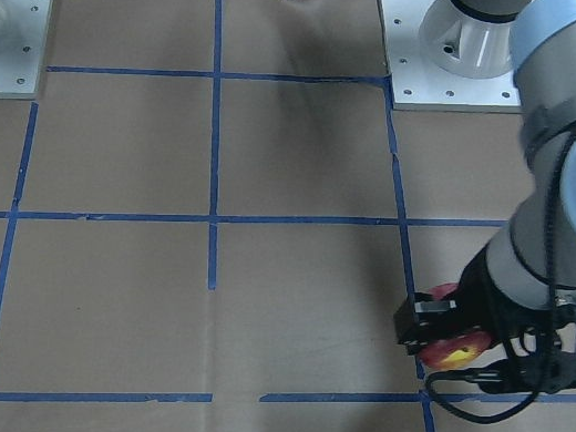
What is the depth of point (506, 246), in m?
0.97
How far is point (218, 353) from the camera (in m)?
0.88
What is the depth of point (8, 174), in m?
0.99
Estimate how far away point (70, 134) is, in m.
1.03
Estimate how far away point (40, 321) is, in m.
0.90
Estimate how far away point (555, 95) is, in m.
0.55
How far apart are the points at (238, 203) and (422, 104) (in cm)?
47.9
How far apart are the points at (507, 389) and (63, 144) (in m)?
0.64
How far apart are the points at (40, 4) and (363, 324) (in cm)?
79.8
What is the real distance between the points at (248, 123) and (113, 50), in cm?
23.3
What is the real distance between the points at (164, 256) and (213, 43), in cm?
36.0
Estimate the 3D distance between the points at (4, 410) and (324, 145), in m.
0.52
